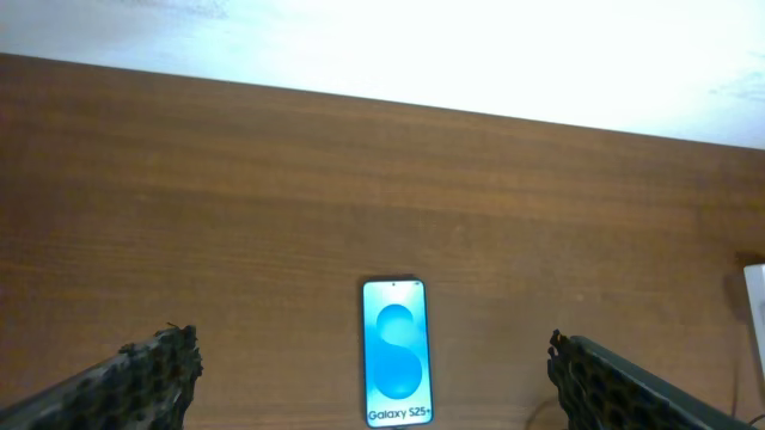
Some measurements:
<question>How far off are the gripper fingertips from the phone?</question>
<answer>36.6 cm.</answer>
